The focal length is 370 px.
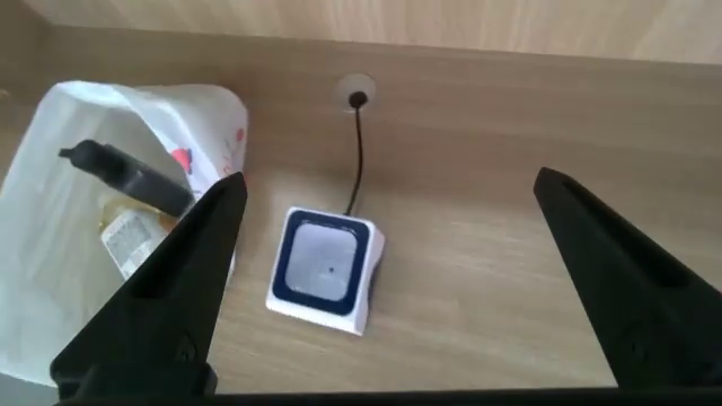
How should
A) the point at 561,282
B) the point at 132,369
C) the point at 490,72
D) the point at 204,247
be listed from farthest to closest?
1. the point at 490,72
2. the point at 561,282
3. the point at 204,247
4. the point at 132,369

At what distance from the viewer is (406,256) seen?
40.6 cm

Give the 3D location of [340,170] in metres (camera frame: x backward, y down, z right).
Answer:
(-0.458, -0.038, -0.024)

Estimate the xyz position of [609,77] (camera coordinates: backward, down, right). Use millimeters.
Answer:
(-435, -148, 297)

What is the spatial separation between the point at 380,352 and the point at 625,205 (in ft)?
0.977

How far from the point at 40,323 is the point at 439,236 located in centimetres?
42.6

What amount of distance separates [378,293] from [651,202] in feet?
0.986

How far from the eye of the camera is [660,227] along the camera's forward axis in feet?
1.218

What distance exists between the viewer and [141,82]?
1.882 feet

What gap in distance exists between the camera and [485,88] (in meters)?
0.463

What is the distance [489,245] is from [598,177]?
142mm

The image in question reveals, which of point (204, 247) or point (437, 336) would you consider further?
point (437, 336)

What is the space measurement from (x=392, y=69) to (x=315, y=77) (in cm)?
10.8

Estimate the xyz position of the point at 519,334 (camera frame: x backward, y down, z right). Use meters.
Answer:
(-0.360, 0.130, 0.157)

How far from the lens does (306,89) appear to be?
513 mm

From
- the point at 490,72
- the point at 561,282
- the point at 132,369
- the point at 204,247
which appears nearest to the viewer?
the point at 132,369

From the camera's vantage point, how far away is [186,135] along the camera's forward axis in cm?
37.9

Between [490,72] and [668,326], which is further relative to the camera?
[490,72]

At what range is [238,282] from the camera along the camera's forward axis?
43.0 centimetres

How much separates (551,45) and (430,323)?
1.168 ft

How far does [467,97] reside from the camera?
0.463m

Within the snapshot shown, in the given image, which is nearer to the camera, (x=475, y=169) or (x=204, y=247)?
(x=204, y=247)

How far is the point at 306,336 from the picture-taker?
396 mm
